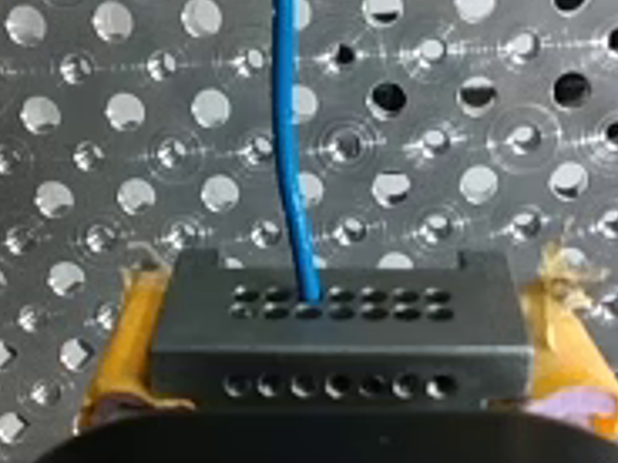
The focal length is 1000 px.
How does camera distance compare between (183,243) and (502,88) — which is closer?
(502,88)

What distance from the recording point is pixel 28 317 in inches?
9.97

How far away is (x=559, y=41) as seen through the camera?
0.710 ft

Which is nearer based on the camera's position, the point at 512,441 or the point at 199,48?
the point at 512,441

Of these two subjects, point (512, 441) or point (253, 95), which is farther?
point (253, 95)

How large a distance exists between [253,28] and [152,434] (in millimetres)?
153

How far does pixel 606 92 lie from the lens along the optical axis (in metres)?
0.218

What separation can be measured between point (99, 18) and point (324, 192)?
0.064 m

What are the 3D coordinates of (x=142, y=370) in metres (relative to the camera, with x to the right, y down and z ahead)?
(-0.019, 0.016, 0.116)

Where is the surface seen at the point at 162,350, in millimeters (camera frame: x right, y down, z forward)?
(-16, 13, 112)

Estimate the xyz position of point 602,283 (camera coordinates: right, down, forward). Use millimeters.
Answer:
(68, 12, 231)

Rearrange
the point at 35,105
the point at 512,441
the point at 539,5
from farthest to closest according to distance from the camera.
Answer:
the point at 35,105
the point at 539,5
the point at 512,441

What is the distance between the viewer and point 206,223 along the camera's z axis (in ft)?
0.784

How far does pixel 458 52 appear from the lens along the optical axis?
8.65 inches

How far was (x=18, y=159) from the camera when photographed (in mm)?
240

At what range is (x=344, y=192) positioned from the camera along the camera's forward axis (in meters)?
0.233

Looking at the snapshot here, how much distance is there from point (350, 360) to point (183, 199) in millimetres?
135

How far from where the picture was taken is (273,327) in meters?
0.114

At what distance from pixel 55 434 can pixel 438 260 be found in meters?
0.110

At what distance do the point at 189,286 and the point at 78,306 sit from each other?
134mm

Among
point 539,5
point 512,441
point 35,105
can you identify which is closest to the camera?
point 512,441

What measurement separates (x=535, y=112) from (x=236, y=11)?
7.0 centimetres

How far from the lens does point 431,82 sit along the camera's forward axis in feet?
0.730
